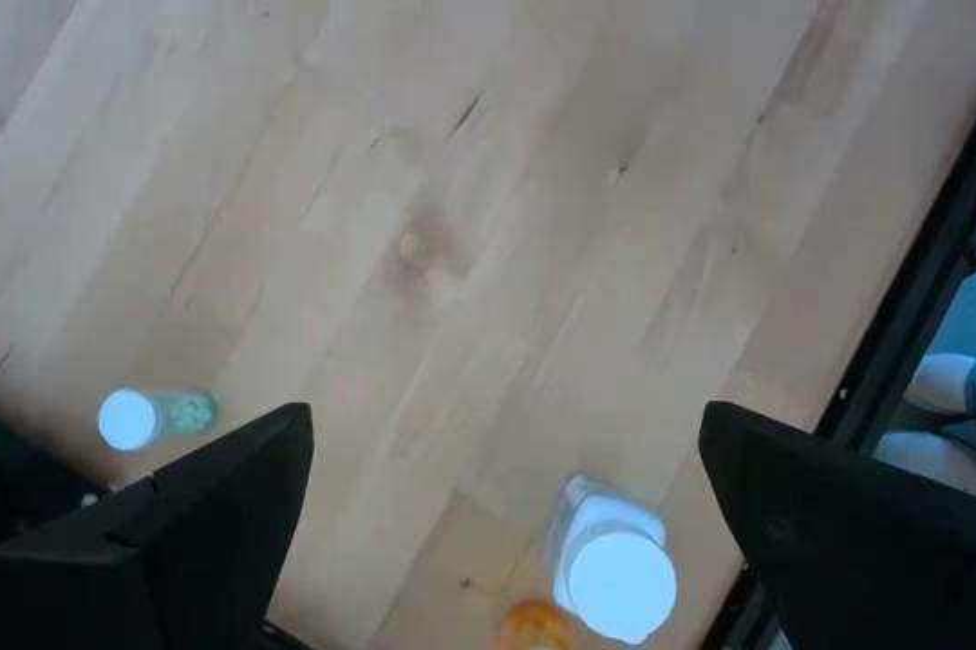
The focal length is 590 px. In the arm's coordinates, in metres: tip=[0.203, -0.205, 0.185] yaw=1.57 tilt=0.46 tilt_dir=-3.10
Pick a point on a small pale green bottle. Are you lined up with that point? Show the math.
Small pale green bottle: pixel (138, 419)
Where the gripper would land: (476, 411)
Gap right in the picture ~ -0.150 m
Gap up in the picture ~ -0.003 m
Picture right, in the arm's axes = (cos(yaw), sin(yaw)) = (cos(1.57), sin(1.57)) = (0.001, 1.000)
Picture up, in the arm's axes = (-sin(yaw), cos(yaw)) = (-1.000, 0.001)
Move = gap right * picture right + gap up * picture up = -0.150 * (0.001, 1.000) + (-0.003) * (-1.000, 0.001) = (0.003, -0.150) m
New position = tip + move = (0.203, -0.205) + (0.003, -0.150) = (0.206, -0.355) m
Length of the move = sqrt(0.003**2 + (-0.150)**2) = 0.150 m
Lined up (within 0.02 m)? 0.150 >= 0.02, so no
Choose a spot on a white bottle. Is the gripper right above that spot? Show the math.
White bottle: pixel (615, 564)
Where the gripper would land: (476, 411)
Gap right in the picture ~ 0.048 m
Gap up in the picture ~ -0.054 m
Picture right, in the arm's axes = (cos(yaw), sin(yaw)) = (cos(1.57), sin(1.57)) = (0.001, 1.000)
Picture up, in the arm's axes = (-sin(yaw), cos(yaw)) = (-1.000, 0.001)
Move = gap right * picture right + gap up * picture up = 0.048 * (0.001, 1.000) + (-0.054) * (-1.000, 0.001) = (0.054, 0.048) m
New position = tip + move = (0.203, -0.205) + (0.054, 0.048) = (0.257, -0.157) m
Length of the move = sqrt(0.054**2 + 0.048**2) = 0.072 m
Lined up (within 0.02 m)? 0.072 >= 0.02, so no
